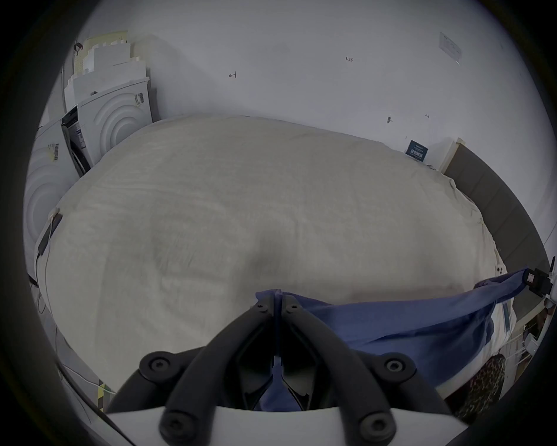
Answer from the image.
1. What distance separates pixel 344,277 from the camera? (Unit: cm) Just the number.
25.0
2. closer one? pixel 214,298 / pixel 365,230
pixel 214,298
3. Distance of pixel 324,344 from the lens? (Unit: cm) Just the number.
5.7
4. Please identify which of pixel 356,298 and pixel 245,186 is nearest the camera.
pixel 356,298
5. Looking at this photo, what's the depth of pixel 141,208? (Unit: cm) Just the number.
28.8
